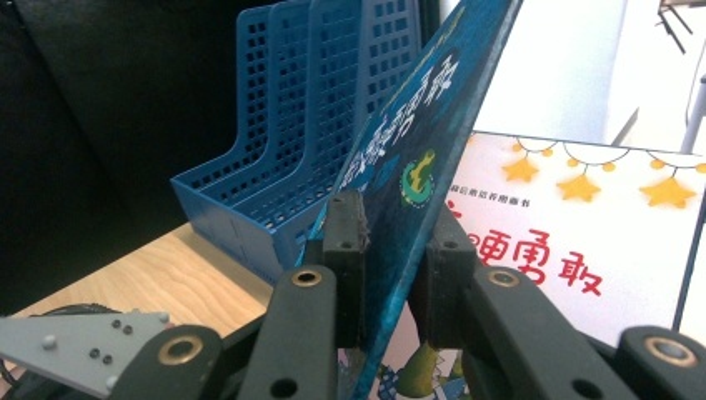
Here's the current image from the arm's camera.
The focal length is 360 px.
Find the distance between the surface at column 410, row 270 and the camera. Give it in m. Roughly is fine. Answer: 0.08 meters
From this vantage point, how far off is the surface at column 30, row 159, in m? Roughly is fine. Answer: 0.93 meters
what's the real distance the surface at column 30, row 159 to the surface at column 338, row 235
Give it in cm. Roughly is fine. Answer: 119 centimeters
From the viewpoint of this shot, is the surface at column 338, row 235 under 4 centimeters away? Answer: No
